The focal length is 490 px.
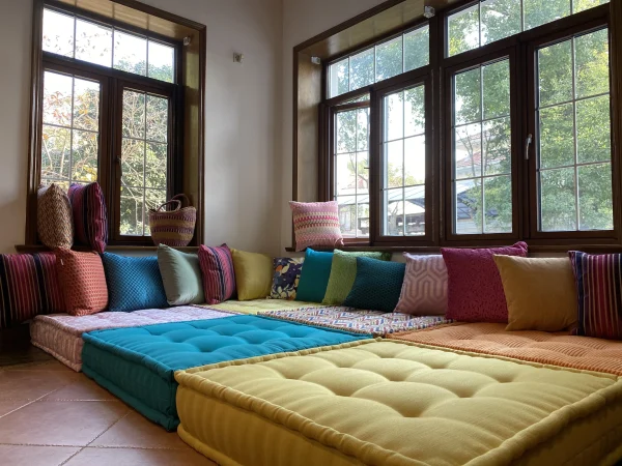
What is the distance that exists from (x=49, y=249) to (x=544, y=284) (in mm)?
3049

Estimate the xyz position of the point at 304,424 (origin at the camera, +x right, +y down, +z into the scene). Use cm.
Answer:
(-2, 45, 116)

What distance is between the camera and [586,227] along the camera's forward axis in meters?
2.89

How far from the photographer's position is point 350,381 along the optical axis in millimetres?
1469

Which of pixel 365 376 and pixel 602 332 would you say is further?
pixel 602 332

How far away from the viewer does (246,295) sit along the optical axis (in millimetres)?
3818

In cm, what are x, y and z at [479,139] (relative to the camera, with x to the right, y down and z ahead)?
(117, -65, 343)

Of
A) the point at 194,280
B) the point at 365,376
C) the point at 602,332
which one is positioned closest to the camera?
the point at 365,376

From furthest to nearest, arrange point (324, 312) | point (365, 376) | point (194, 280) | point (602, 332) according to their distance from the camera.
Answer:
point (194, 280) → point (324, 312) → point (602, 332) → point (365, 376)

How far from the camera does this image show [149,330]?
2.43 metres

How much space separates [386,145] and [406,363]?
271cm

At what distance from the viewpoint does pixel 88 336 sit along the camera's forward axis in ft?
7.69

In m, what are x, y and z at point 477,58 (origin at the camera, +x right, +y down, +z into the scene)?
(1.16, -1.21, 3.43)

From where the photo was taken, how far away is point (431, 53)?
12.2 feet

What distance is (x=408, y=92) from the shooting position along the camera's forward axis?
3955mm

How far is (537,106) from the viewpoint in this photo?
3123 mm

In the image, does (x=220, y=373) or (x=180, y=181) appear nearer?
(x=220, y=373)

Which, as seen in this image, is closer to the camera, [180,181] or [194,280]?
[194,280]

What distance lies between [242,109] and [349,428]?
382cm

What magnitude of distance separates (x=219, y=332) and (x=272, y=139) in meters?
2.71

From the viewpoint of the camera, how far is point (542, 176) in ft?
10.1

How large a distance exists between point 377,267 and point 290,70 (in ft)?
7.71

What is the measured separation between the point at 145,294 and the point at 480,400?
2.58 meters
